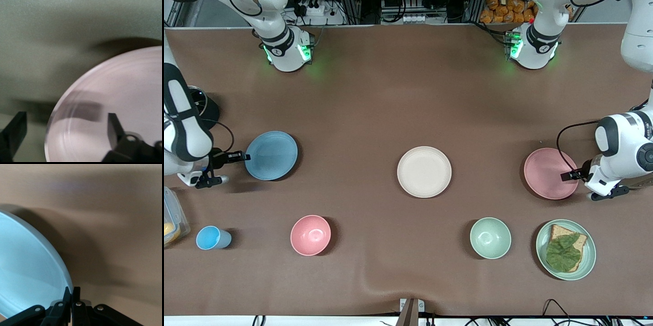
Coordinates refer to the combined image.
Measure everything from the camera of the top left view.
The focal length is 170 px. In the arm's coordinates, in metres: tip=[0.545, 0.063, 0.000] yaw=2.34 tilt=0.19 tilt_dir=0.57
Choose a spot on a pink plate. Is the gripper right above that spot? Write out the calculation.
Pink plate: at (144, 98)
Going straight down, the gripper lands at: (67, 123)
Error right in the image ≈ 0.075 m
Error up in the image ≈ 0.028 m
Image right, in the arm's axes = (cos(yaw), sin(yaw)) = (cos(2.34), sin(2.34)) = (-0.696, 0.718)
Image up, in the arm's axes = (-sin(yaw), cos(yaw)) = (-0.718, -0.696)
Move = error right × image right + error up × image up = 0.075 × (-0.696, 0.718) + 0.028 × (-0.718, -0.696) = (-0.072, 0.034) m
Target = tip + move = (0.545, 0.063) + (-0.072, 0.034) = (0.473, 0.097) m
Distance to move = √((-0.072)² + 0.034²) = 0.080 m
Lined up (within 0.02 m)? 0.080 ≥ 0.02, so no
